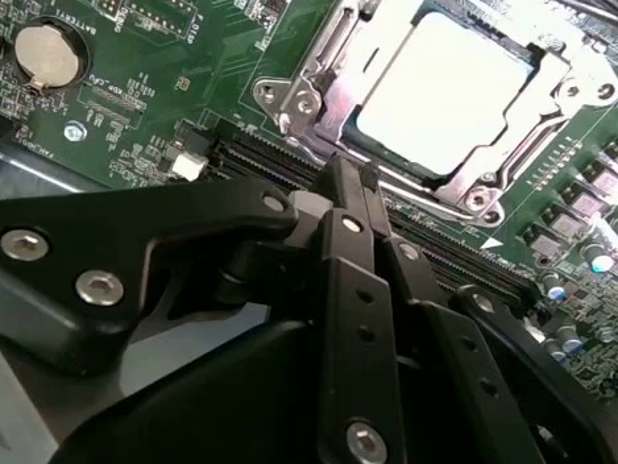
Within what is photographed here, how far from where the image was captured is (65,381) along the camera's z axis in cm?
6.9

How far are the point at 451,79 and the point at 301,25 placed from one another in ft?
0.161

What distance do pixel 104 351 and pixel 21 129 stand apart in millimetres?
145

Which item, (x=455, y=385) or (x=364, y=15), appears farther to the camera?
(x=364, y=15)

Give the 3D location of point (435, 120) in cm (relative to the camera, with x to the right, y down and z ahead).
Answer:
(4.0, -3.6, 16.6)

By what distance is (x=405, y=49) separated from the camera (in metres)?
0.154

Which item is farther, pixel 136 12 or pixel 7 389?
pixel 136 12

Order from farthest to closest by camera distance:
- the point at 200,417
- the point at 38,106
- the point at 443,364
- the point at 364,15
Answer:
the point at 38,106 → the point at 364,15 → the point at 443,364 → the point at 200,417

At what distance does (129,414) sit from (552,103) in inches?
6.22

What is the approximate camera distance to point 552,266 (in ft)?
0.681

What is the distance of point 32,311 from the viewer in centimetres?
6.6

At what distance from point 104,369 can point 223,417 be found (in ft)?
0.061

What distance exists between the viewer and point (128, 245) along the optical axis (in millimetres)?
80

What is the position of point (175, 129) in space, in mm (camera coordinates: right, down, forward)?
(-46, -35, 180)

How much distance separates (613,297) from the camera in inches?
8.47

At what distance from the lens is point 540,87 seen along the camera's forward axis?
0.526 feet

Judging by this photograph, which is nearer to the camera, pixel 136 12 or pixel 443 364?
pixel 443 364

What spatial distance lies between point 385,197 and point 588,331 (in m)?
0.115

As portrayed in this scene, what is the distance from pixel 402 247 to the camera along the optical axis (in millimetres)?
126

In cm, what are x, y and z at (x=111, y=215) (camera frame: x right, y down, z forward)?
(-3.2, -0.3, 8.4)

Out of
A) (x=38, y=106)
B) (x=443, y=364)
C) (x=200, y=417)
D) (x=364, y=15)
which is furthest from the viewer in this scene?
(x=38, y=106)

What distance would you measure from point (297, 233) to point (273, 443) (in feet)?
0.179

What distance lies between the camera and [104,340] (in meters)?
0.068
